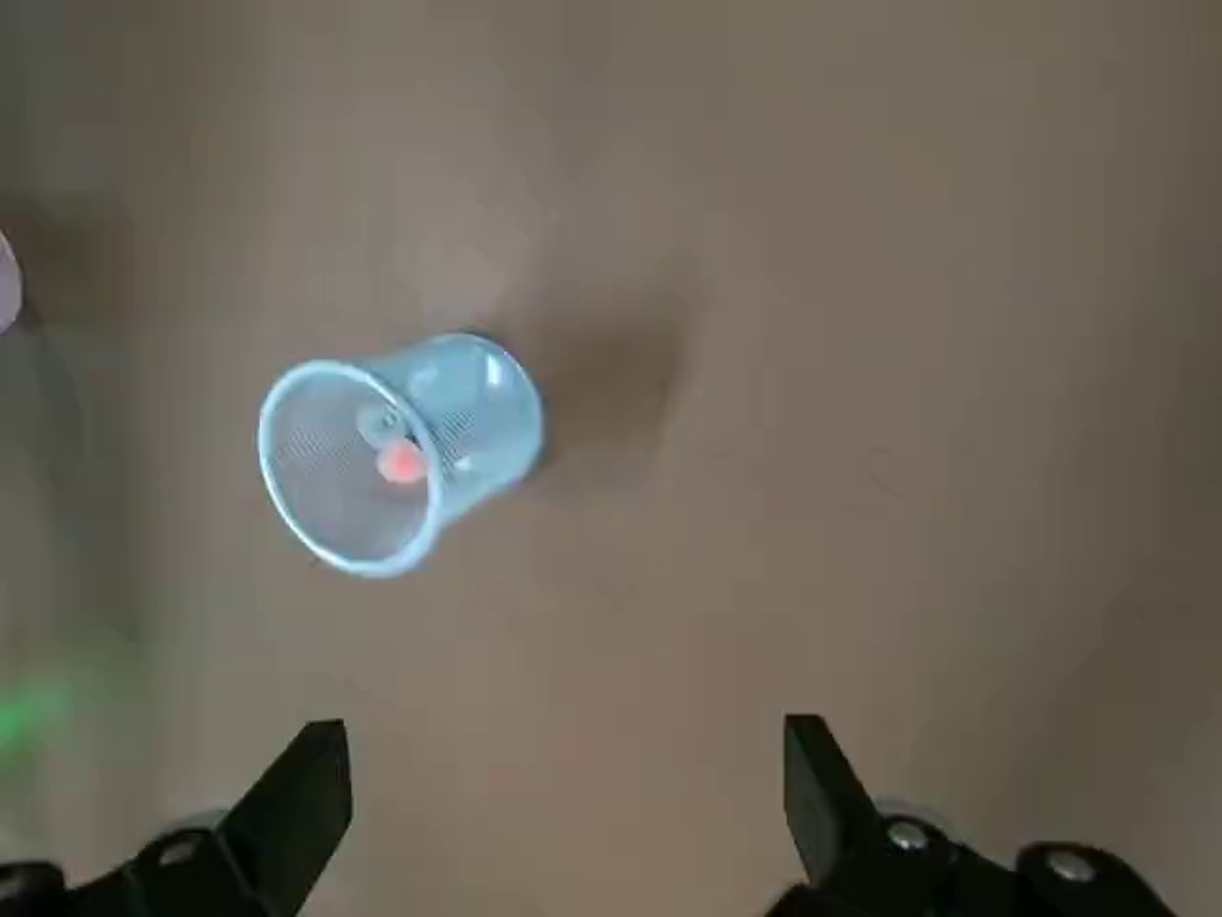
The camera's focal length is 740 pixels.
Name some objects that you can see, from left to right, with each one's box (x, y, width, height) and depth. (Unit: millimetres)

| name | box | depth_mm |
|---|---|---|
| blue mesh cup | [258, 334, 286, 243] | 341 |
| pale pink object | [378, 439, 48, 46] | 314 |

